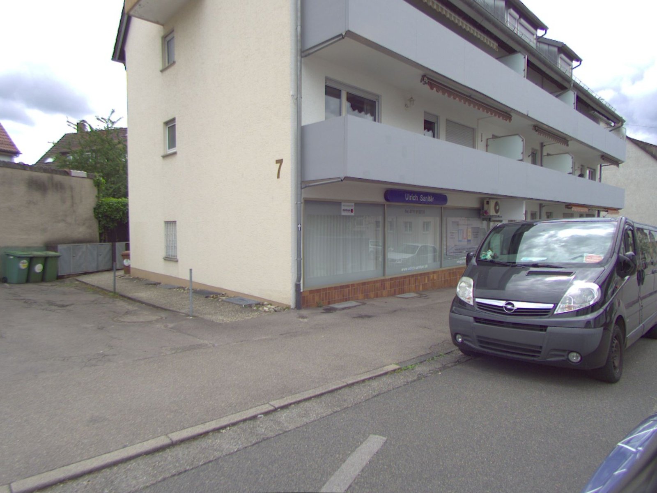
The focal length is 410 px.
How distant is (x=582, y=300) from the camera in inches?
191

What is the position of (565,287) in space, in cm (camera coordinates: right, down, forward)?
(269, 45, 483)

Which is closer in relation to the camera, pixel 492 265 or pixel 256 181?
pixel 492 265

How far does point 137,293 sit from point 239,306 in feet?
14.0

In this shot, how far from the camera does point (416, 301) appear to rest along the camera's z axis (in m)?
10.4

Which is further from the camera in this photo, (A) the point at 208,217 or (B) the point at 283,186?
(A) the point at 208,217

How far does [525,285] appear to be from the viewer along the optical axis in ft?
16.3

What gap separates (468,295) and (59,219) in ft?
53.5

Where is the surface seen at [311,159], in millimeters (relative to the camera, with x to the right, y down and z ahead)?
(-362, -1779, 8588)

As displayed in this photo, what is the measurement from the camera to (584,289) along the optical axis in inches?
210

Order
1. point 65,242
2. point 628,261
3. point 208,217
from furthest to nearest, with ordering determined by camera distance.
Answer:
point 65,242, point 208,217, point 628,261

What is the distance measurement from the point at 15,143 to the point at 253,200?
31.7 metres

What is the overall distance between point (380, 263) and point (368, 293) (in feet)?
3.19

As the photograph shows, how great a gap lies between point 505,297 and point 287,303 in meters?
4.90

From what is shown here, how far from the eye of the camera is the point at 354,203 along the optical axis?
33.3ft

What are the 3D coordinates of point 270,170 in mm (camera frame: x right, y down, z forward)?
(-1319, -1661, 9170)

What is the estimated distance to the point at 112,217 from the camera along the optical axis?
58.1 ft

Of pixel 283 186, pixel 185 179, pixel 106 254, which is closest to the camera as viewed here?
pixel 283 186

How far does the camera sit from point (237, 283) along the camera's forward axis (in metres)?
10.4

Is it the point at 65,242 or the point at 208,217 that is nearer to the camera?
the point at 208,217

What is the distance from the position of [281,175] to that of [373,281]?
375 centimetres

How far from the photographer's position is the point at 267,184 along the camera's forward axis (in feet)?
30.5

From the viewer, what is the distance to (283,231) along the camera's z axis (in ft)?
29.3
